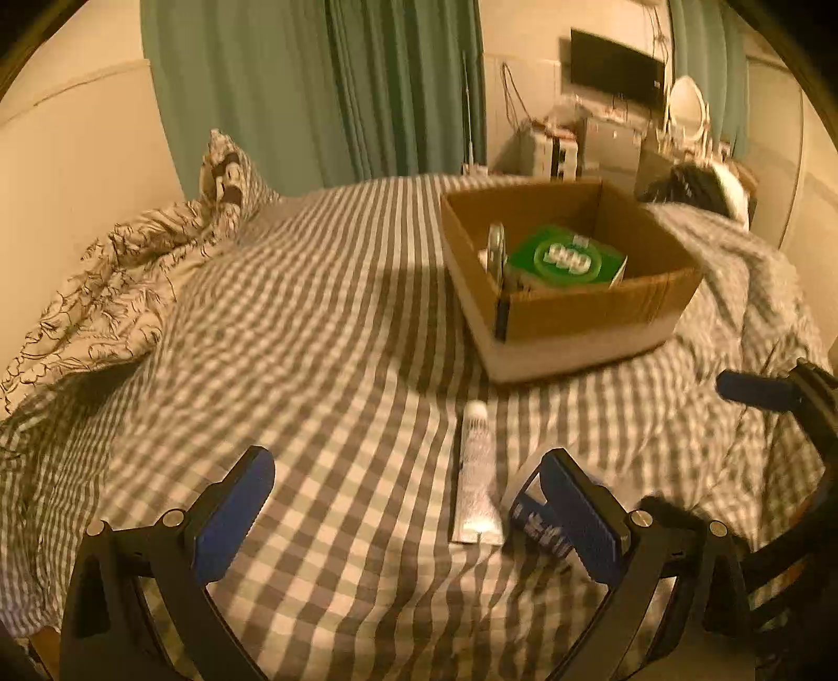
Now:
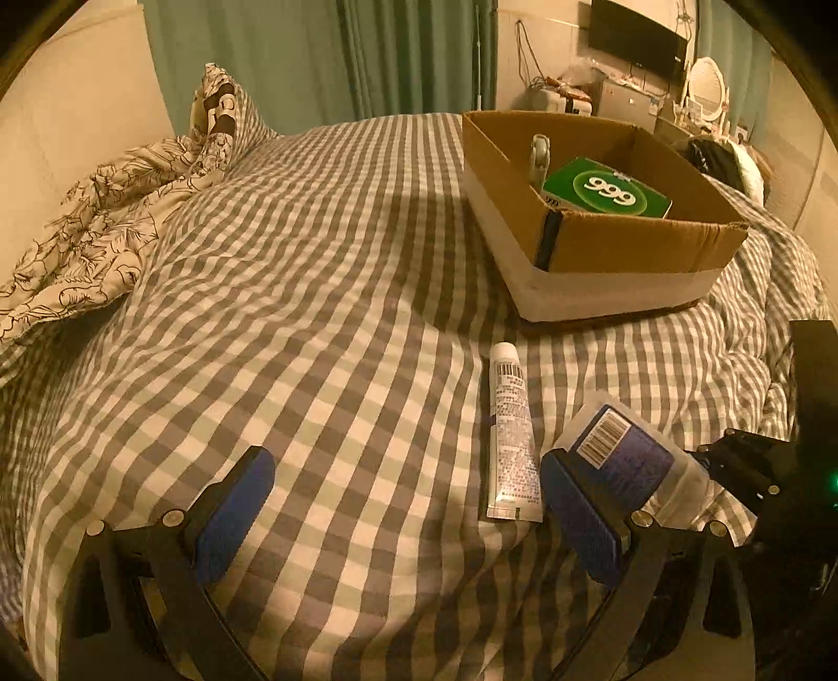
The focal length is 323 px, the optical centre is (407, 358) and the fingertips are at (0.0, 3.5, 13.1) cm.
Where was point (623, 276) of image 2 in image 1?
[578, 337]
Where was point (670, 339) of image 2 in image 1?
[631, 383]
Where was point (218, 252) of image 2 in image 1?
[235, 323]
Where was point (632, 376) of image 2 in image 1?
[591, 421]
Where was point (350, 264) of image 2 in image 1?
[347, 337]
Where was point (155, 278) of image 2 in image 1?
[180, 345]
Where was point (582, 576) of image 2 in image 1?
[545, 589]
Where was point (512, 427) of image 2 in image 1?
[475, 472]
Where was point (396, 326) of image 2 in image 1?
[385, 393]
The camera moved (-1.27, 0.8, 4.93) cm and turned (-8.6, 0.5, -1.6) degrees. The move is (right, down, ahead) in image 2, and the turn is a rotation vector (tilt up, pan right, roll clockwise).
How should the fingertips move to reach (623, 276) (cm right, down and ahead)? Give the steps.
Match in image 1: (578, 337)
Lens distortion: too large to triangulate
Depth ≈ 17.0 cm
Right of the camera ≈ 14.0 cm
Down from the camera ≈ -5.3 cm
Offset = (right, down, depth) - fingertips = (14.0, -5.3, 17.0) - (0.0, 3.5, 13.1) = (14.0, -8.8, 3.9) cm
Would closing now pinch that exact spot? no
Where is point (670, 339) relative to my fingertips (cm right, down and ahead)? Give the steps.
Match in image 1: (631, 383)
Lens distortion: too large to triangulate
Depth ≈ 20.3 cm
Right of the camera ≈ 22.1 cm
Down from the camera ≈ -1.7 cm
Offset = (right, down, depth) - fingertips = (22.1, -1.7, 20.3) - (0.0, 3.5, 13.1) = (22.1, -5.2, 7.2) cm
Would closing now pinch that exact spot? no
